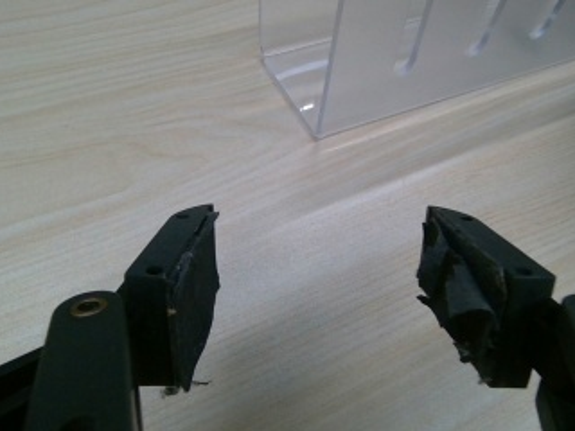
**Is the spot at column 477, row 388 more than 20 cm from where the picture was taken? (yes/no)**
no

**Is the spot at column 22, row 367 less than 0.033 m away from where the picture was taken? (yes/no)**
no

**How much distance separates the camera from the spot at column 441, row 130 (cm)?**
18.7 cm

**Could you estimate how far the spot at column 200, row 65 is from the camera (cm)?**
20.2 cm

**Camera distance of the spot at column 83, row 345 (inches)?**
2.3 in

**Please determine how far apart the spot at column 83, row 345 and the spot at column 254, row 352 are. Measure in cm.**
7.4 cm

